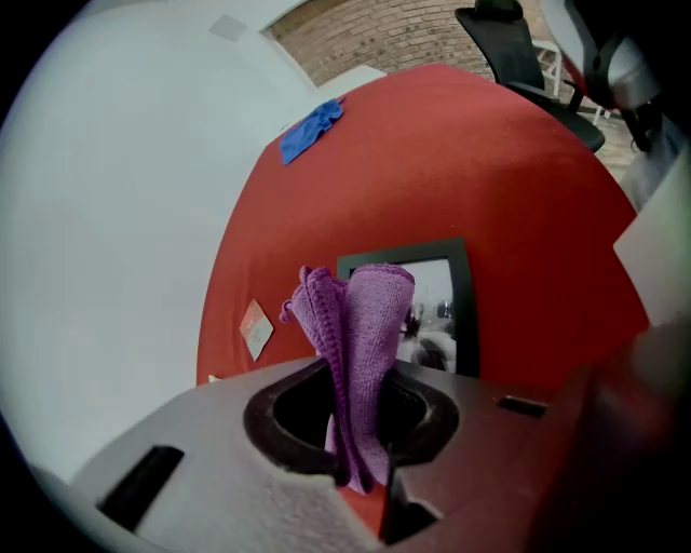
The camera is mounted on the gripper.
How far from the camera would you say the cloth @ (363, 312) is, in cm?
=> Approximately 8 cm.
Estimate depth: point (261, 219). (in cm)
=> Approximately 31 cm.
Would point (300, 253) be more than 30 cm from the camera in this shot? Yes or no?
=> No.
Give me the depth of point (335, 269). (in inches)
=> Approximately 7 in.
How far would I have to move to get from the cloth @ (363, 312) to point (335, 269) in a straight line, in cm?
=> Approximately 10 cm.
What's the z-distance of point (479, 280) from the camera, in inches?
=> Approximately 4 in.
